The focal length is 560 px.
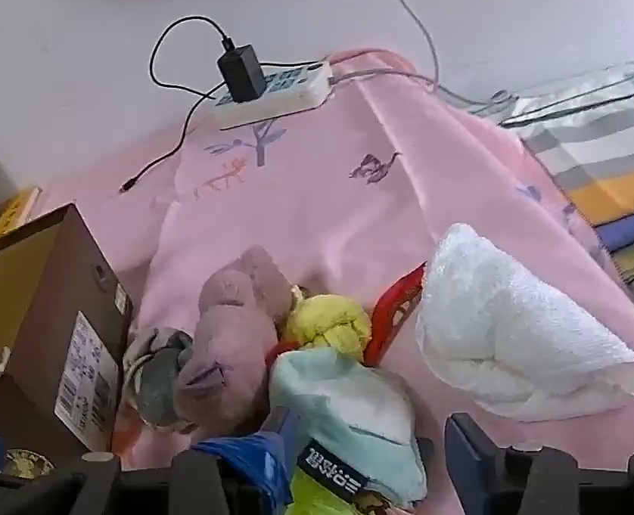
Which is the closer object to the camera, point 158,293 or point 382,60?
point 158,293

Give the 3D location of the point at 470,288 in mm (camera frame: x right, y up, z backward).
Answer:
(82, -16, -293)

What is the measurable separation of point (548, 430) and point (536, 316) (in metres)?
0.06

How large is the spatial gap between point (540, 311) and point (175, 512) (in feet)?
0.78

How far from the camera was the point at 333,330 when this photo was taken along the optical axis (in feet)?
1.11

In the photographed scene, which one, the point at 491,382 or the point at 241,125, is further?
the point at 241,125

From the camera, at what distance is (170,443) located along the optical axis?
1.080 feet

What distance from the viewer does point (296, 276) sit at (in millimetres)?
446

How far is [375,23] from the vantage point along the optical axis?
2.682ft

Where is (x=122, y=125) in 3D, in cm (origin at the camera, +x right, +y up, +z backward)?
(-30.5, 20.5, -82.7)

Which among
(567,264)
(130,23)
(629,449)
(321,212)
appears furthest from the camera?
(130,23)

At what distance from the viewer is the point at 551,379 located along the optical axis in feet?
0.89

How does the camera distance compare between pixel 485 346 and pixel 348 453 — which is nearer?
pixel 348 453

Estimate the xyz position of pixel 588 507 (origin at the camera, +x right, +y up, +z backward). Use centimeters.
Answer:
(4.4, -4.2, -7.9)

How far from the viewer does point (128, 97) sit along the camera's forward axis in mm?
807

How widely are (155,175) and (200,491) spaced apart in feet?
2.25

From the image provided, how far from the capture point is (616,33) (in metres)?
0.88

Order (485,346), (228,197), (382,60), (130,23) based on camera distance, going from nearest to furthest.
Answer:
(485,346), (228,197), (130,23), (382,60)

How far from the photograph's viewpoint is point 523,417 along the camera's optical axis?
28.1cm

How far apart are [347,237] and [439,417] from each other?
0.21 m

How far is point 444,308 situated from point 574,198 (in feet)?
1.26

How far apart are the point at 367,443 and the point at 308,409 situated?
0.03 m

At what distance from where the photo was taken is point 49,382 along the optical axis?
28.5 cm
